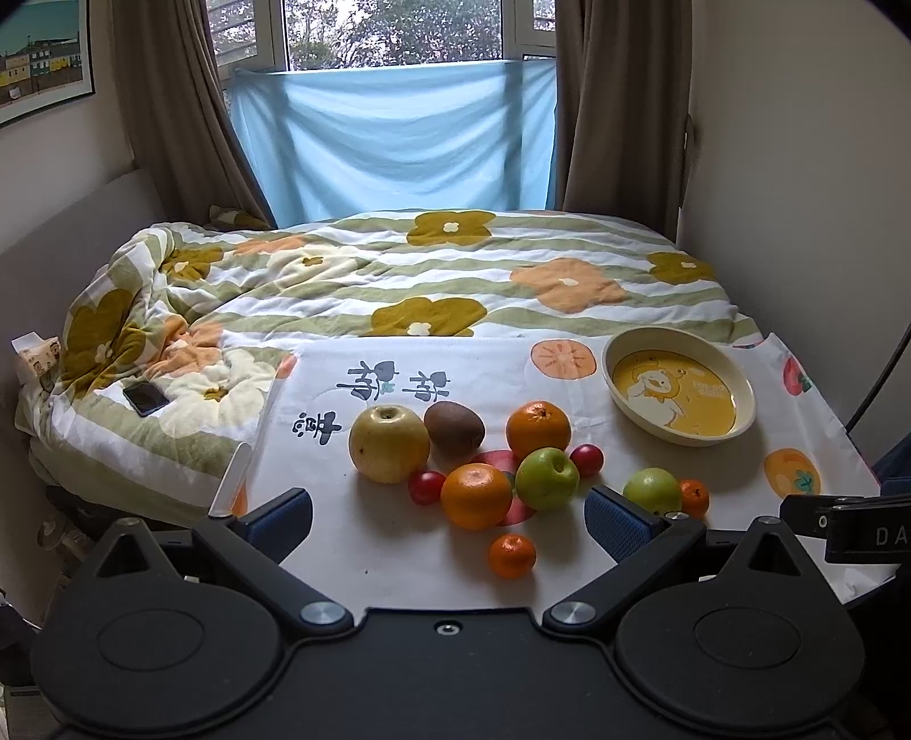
**If the photo is rotated 180 degrees, on which side of the dark phone located at (143, 397) does the large smooth orange located at (476, 497) appear, right or left?
[A] right
[B] left**
B

**Imagine walking toward the camera from a point far beyond both objects along its line of sight. Which would you reach second, the dark phone located at (143, 397) or the yellow-green pear-shaped apple located at (387, 440)?
[A] the yellow-green pear-shaped apple
[B] the dark phone**
A

**To centre the dark phone located at (143, 397), which direction would be counterproductive to pan, left or right?
[A] left
[B] right**
B

**Is the claim 'the large smooth orange located at (476, 497) is nearer the camera than the dark phone located at (143, 397)' true?
[A] no
[B] yes**
B

